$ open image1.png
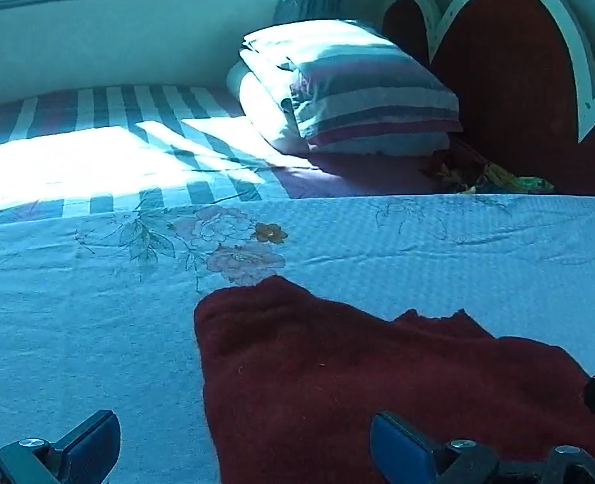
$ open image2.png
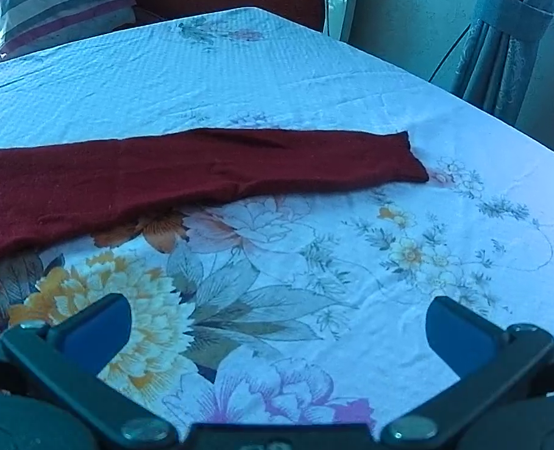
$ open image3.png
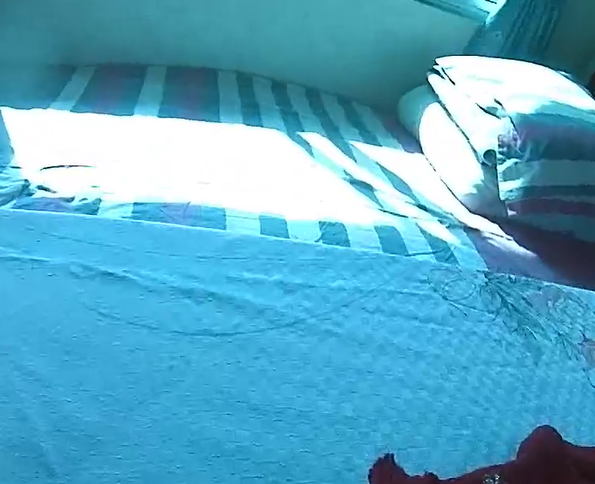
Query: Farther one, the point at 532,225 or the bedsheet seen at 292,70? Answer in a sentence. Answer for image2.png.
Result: Looking at the point at 532,225 and the bedsheet seen at 292,70, the one further back is the bedsheet seen at 292,70.
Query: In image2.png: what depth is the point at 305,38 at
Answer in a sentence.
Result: The photo places the point at 305,38 at a depth of 0.70 meters.
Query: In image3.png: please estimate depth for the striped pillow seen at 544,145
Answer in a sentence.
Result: Along the camera's viewing axis, the striped pillow seen at 544,145 is 1.17 meters out.
